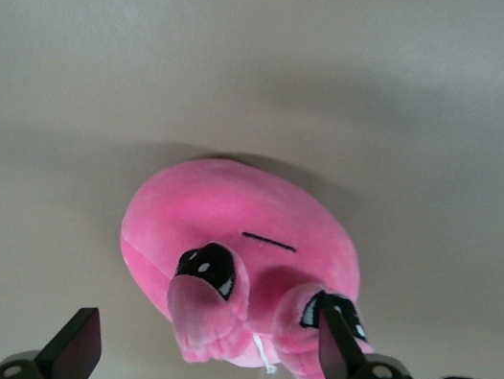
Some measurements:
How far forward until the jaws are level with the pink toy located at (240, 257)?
5.8 centimetres
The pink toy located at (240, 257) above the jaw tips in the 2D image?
yes
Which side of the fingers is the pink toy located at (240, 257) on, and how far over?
1.4 centimetres to the right
